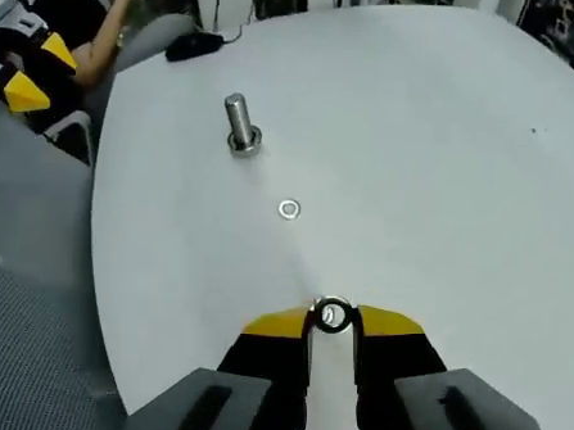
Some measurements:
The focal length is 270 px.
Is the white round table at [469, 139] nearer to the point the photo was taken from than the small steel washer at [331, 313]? No
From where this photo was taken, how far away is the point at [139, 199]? Its depth is about 26.5cm.
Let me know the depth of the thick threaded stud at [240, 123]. Roughly 24.2cm from the viewpoint.
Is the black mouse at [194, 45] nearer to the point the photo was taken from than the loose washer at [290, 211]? No
